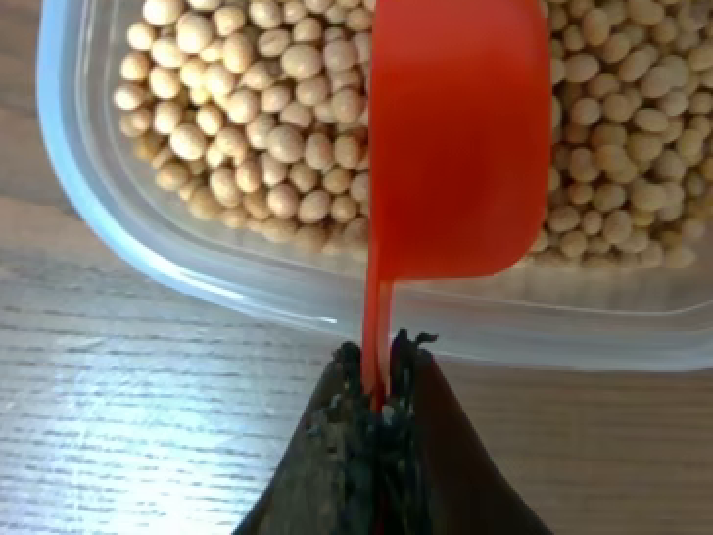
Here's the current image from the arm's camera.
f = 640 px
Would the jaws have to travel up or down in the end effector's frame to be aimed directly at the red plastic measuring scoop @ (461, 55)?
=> Up
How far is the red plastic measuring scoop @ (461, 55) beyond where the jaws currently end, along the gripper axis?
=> 3 centimetres
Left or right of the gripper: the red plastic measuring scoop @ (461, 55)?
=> Right
